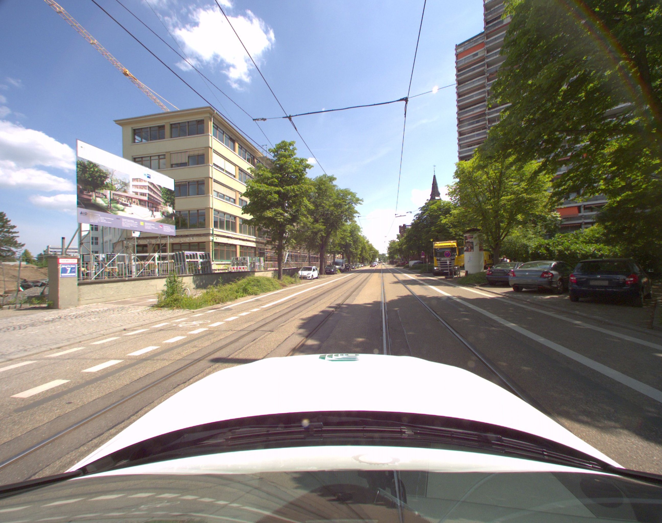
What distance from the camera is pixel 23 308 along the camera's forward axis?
9.57 metres

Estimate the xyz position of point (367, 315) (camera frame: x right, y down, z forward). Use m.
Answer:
(0.92, 1.58, 7.17)

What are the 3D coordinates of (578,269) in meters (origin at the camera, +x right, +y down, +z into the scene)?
(8.35, 0.33, 8.53)

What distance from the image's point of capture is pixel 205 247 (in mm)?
31059

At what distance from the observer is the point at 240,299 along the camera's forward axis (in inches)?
491

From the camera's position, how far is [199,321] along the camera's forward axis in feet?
23.7

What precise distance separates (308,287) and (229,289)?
5.42 m

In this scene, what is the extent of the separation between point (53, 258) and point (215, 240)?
23287mm

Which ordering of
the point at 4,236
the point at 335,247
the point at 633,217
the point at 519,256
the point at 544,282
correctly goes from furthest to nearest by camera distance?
the point at 4,236 > the point at 335,247 > the point at 519,256 > the point at 633,217 > the point at 544,282

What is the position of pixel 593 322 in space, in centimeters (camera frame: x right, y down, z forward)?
(641, 153, 616)

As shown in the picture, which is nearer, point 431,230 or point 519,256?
point 519,256

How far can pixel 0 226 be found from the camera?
59430 mm

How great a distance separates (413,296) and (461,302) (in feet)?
7.32

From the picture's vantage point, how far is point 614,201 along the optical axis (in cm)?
1203

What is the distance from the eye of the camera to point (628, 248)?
13.9 meters

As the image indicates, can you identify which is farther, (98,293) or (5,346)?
(98,293)

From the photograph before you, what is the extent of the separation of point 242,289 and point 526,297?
13566 millimetres

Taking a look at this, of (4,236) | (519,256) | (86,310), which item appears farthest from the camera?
(4,236)

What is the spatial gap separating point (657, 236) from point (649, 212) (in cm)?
203

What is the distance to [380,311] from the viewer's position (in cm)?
781

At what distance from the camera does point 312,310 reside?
8163mm

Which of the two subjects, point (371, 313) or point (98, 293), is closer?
point (371, 313)

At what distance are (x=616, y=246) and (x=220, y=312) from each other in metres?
19.8
